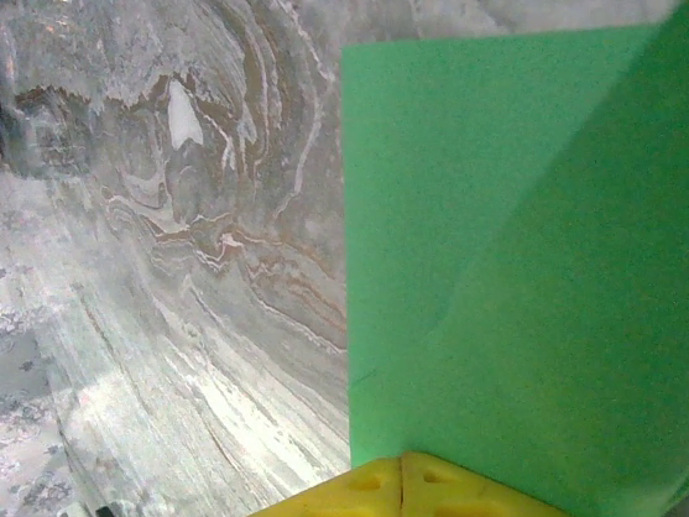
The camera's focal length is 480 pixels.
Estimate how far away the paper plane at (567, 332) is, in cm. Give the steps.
Real size ≈ 6.1 cm
Opposite edges: (567, 34), (567, 510)
Size in pixels = 510 − 34 = 476 px
Depth = focal length × real size / size in pixels = 480 × 6.1 / 476 = 6.2 cm
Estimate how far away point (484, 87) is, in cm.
6.2
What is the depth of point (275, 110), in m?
0.099
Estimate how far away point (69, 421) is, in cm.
51.5
